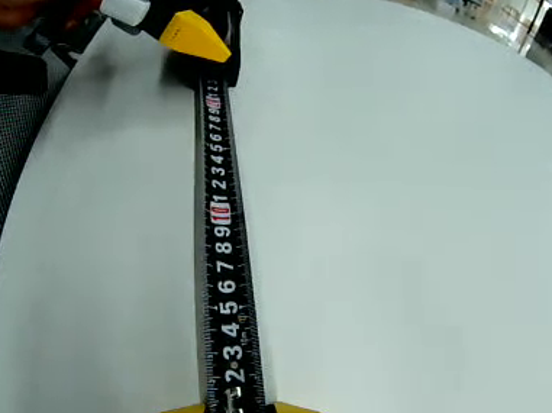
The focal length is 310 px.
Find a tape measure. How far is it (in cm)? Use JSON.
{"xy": [233, 384], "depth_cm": 11.2}
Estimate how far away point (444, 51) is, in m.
0.270
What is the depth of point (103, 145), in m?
0.195
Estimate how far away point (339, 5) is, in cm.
30.8
